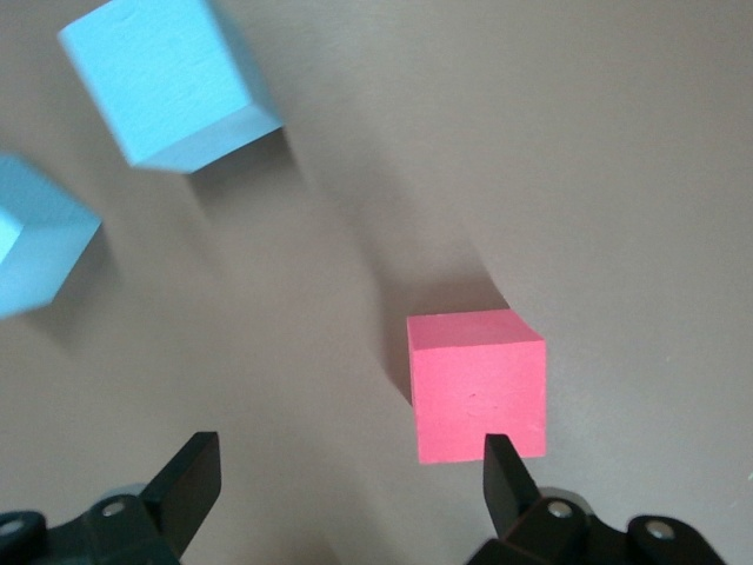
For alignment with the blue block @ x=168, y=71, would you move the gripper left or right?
That's left.
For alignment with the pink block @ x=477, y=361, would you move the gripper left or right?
That's right.
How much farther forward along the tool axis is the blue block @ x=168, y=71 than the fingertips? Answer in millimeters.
41 mm along the approach axis.
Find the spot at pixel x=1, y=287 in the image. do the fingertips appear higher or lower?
In the image, the fingertips appear lower than the spot at pixel x=1, y=287.
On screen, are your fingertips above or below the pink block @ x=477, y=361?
In the picture, the fingertips are below the pink block @ x=477, y=361.
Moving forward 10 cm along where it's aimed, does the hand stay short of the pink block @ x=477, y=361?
No
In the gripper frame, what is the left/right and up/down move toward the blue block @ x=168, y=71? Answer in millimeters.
It's 79 mm to the left and 151 mm up in the gripper's frame.
